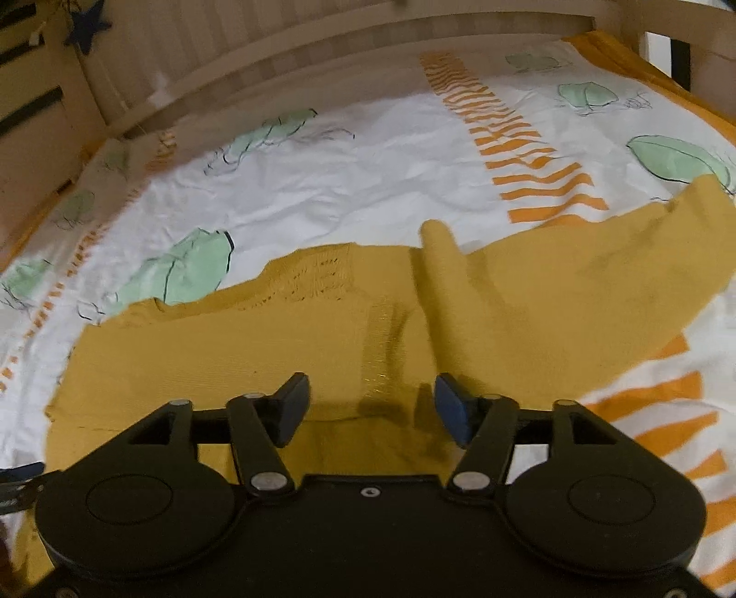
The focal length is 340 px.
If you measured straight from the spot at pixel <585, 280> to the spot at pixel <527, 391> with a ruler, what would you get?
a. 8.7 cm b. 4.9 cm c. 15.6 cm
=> a
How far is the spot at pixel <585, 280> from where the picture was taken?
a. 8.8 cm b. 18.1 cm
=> b
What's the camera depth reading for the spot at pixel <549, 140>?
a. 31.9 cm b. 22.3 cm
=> a
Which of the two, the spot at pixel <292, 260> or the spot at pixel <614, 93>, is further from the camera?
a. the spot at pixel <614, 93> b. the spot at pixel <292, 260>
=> a
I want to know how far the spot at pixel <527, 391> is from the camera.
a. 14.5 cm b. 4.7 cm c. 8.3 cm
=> a
